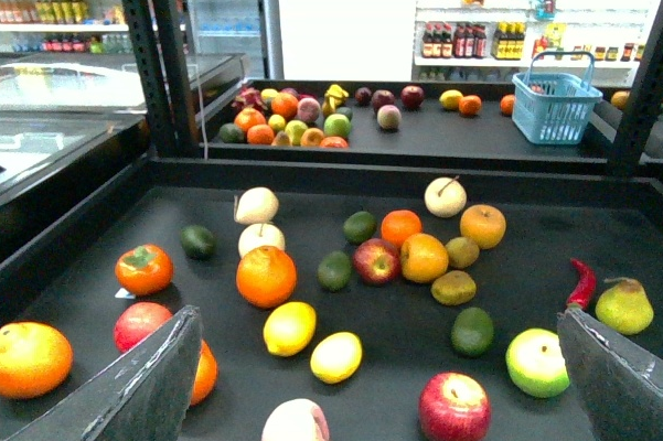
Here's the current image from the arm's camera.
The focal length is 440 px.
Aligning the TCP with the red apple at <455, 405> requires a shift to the right.
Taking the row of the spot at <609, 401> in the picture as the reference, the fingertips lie above it.
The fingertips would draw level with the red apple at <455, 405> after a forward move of 251 mm.
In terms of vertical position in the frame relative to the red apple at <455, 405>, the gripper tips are further up.
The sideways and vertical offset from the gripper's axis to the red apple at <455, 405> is 120 mm to the right and 353 mm down.
